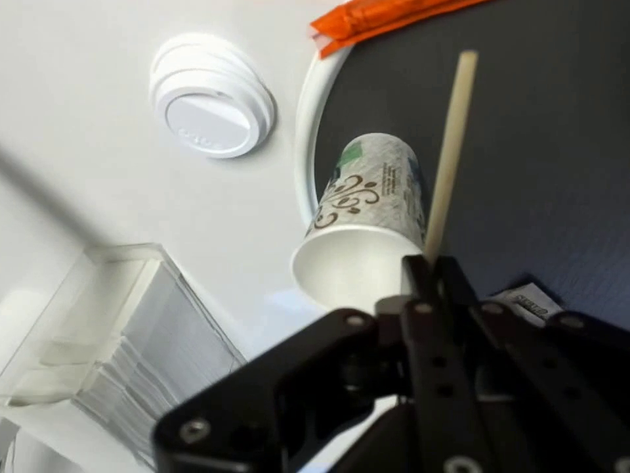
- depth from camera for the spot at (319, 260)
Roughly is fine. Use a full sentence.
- Seen from the camera, the spot at (319, 260) lies at a depth of 0.30 m.
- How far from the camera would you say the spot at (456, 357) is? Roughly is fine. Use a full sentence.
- From where the picture was taken, the spot at (456, 357) is about 0.10 m away.
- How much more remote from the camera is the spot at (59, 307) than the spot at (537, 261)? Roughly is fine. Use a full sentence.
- The range offset of the spot at (59, 307) beyond the spot at (537, 261) is 0.09 m.
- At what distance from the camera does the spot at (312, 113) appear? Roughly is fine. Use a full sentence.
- The spot at (312, 113) appears at a camera distance of 0.34 m.
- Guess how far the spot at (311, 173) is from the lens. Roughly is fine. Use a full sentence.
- The distance from the camera to the spot at (311, 173) comes out to 0.38 m.
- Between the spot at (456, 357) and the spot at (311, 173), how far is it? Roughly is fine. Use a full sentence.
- The straight-line distance between the spot at (311, 173) and the spot at (456, 357) is 0.30 m.
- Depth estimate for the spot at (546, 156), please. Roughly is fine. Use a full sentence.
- The scene depth at the spot at (546, 156) is 0.33 m.
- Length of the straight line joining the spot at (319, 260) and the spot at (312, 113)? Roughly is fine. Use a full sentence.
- In the real scene, the spot at (319, 260) and the spot at (312, 113) are separated by 0.11 m, point to point.
